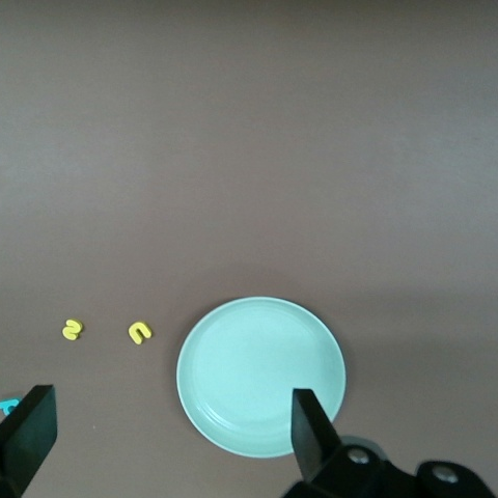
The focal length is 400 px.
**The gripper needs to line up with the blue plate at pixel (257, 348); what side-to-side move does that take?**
Right: 7.9cm.

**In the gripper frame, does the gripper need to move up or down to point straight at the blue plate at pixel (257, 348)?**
Down.

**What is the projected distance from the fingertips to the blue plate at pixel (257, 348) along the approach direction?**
31.5cm.

